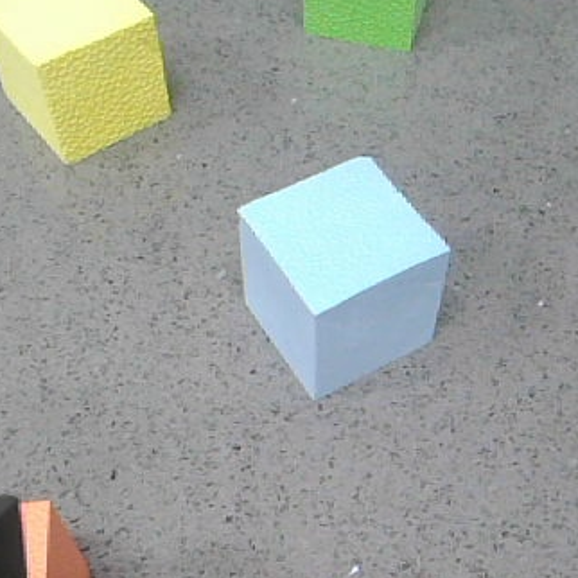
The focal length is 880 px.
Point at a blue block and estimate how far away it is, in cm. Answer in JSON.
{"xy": [343, 264], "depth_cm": 32.0}
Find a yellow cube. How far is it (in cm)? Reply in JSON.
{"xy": [72, 40], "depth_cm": 38.6}
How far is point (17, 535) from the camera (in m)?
0.10
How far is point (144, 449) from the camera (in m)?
0.34
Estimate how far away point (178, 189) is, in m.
0.42
